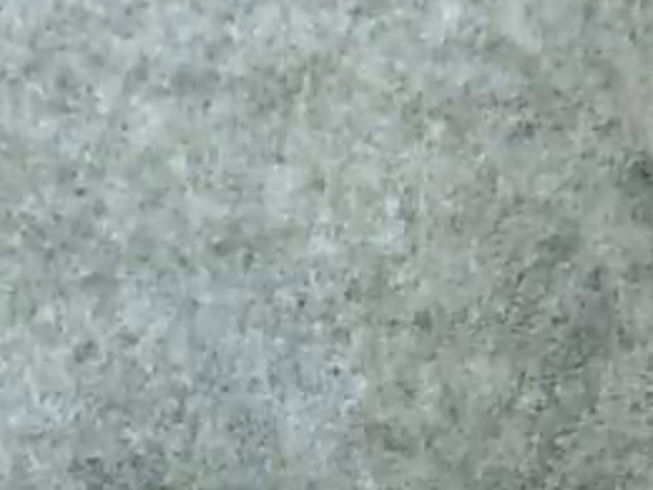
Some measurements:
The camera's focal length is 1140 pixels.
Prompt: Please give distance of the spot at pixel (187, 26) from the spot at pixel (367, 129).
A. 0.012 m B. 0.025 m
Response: B

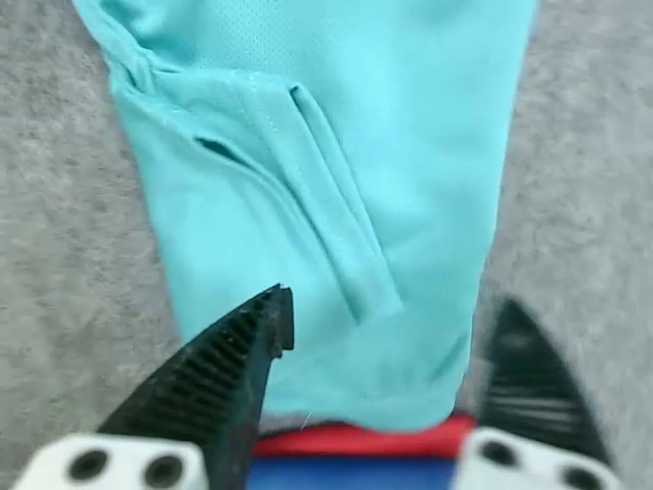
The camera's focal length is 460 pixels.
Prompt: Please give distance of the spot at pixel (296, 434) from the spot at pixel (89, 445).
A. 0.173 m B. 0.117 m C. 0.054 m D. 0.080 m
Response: A

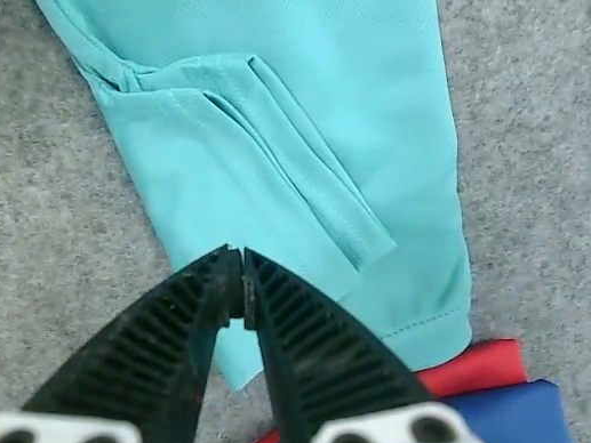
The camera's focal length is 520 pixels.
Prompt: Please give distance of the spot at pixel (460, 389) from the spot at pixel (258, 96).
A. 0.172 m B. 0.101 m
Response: A

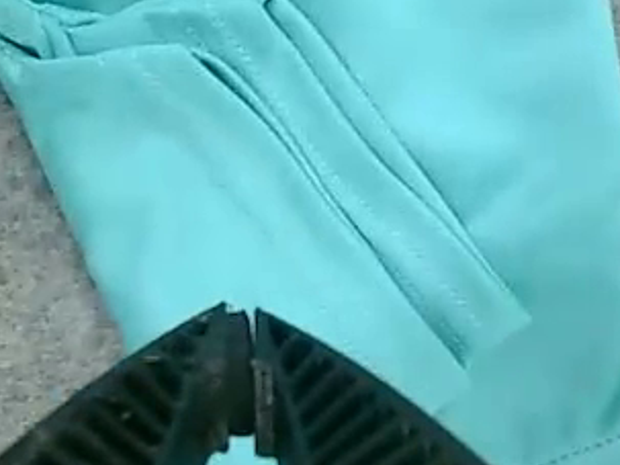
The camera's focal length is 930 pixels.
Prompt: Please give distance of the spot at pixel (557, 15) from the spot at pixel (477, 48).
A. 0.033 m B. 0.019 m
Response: B

